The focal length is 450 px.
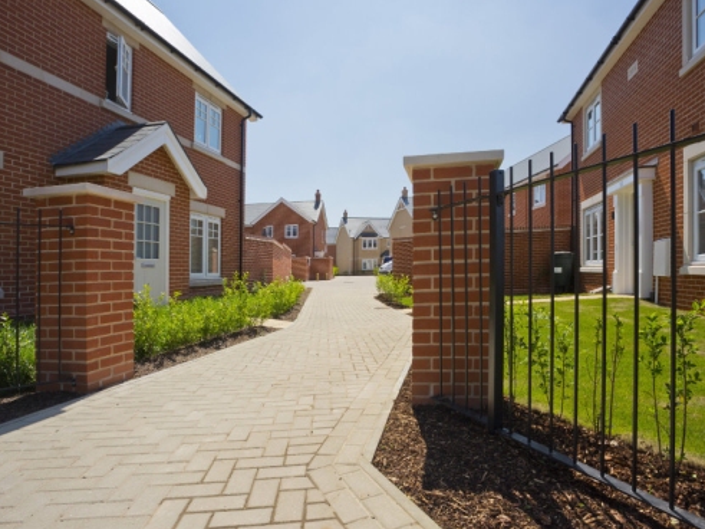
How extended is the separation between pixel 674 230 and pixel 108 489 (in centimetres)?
292

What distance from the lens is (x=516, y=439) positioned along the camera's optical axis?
267 centimetres

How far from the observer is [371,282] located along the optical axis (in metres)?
29.1

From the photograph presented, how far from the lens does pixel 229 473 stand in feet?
8.04

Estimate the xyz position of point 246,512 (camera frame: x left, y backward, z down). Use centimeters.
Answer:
(49, -208, 114)

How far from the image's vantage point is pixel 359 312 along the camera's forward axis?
1065 centimetres

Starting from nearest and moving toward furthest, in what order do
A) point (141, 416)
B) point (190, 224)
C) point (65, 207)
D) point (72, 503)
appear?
point (72, 503) → point (141, 416) → point (65, 207) → point (190, 224)

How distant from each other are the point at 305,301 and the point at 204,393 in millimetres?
10253

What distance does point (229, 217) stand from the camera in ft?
40.4

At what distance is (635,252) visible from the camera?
2062 millimetres

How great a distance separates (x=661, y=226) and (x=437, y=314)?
8.14 m

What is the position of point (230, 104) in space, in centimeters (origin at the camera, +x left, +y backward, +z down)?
(335, -1247, -440)

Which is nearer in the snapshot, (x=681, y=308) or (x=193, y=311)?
(x=193, y=311)

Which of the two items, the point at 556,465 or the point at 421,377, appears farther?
the point at 421,377

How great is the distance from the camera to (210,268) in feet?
37.9

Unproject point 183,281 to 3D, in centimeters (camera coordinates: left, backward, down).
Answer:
(367, -984, 36)

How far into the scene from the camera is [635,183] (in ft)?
6.58

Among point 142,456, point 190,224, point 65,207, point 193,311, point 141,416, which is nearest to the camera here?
point 142,456

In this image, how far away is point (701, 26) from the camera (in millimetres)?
7516

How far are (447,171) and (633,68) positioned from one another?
31.6ft

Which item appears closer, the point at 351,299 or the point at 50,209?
the point at 50,209

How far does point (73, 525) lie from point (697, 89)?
9.93 metres

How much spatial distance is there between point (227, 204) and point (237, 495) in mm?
10751
